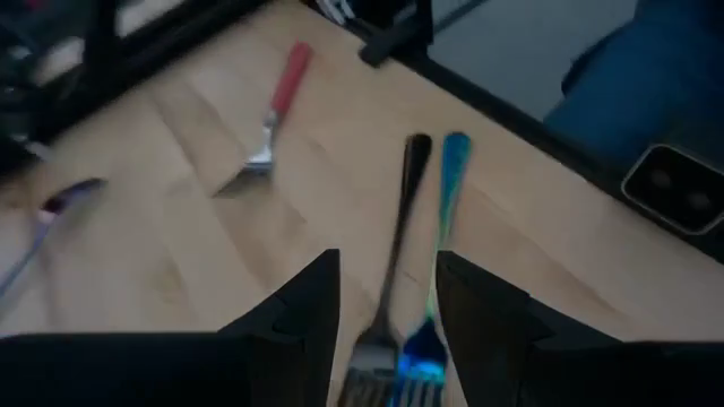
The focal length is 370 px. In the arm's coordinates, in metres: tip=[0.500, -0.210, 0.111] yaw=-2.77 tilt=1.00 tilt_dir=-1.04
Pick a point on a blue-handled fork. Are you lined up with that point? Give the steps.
Blue-handled fork: at (449, 215)
Where the gripper would land if lowered straight down: (434, 357)
Error right in the image ≈ 0.020 m
Error up in the image ≈ 0.084 m
Image right, in the arm's axes = (cos(yaw), sin(yaw)) = (cos(-2.77), sin(-2.77)) = (-0.932, -0.363)
Image up, in the arm's axes = (-sin(yaw), cos(yaw)) = (0.363, -0.932)
Move = error right × image right + error up × image up = 0.020 × (-0.932, -0.363) + 0.084 × (0.363, -0.932) = (0.012, -0.086) m
Target = tip + move = (0.500, -0.210) + (0.012, -0.086) = (0.512, -0.296) m
Length of the move = √(0.012² + (-0.086)²) = 0.087 m
Lined up (within 0.02 m)? 0.087 ≥ 0.02, so no
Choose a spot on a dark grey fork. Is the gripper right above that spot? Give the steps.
Dark grey fork: at (402, 231)
Where the gripper would land if lowered straight down: (434, 357)
Error right in the image ≈ -0.012 m
Error up in the image ≈ 0.077 m
Image right, in the arm's axes = (cos(yaw), sin(yaw)) = (cos(-2.77), sin(-2.77)) = (-0.932, -0.363)
Image up, in the arm's axes = (-sin(yaw), cos(yaw)) = (0.363, -0.932)
Move = error right × image right + error up × image up = -0.012 × (-0.932, -0.363) + 0.077 × (0.363, -0.932) = (0.039, -0.067) m
Target = tip + move = (0.500, -0.210) + (0.039, -0.067) = (0.539, -0.277) m
Length of the move = √(0.039² + (-0.067)²) = 0.078 m
Lined up (within 0.02 m)? 0.078 ≥ 0.02, so no
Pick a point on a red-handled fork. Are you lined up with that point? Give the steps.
Red-handled fork: at (279, 104)
Where the gripper would land if lowered straight down: (434, 357)
Error right in the image ≈ -0.104 m
Error up in the image ≈ 0.206 m
Image right, in the arm's axes = (cos(yaw), sin(yaw)) = (cos(-2.77), sin(-2.77)) = (-0.932, -0.363)
Image up, in the arm's axes = (-sin(yaw), cos(yaw)) = (0.363, -0.932)
Move = error right × image right + error up × image up = -0.104 × (-0.932, -0.363) + 0.206 × (0.363, -0.932) = (0.172, -0.154) m
Target = tip + move = (0.500, -0.210) + (0.172, -0.154) = (0.672, -0.364) m
Length of the move = √(0.172² + (-0.154)²) = 0.231 m
Lined up (within 0.02 m)? 0.231 ≥ 0.02, so no
